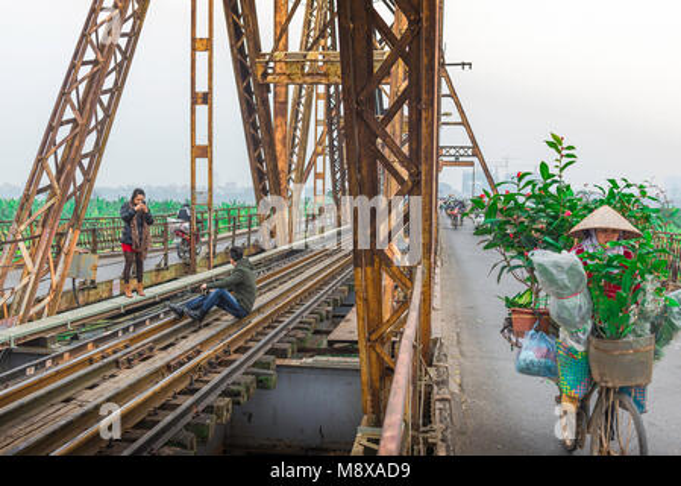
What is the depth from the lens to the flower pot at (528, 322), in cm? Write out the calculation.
Opposite edges: (511, 323), (553, 323)
Actual size parallel to the image plane: about 34.1 cm
Apparent size = 553 - 511 = 42 px
Focal length: about 560 px
Depth = focal length * actual size / apparent size = 560 * 34.1 / 42 = 454.7 cm
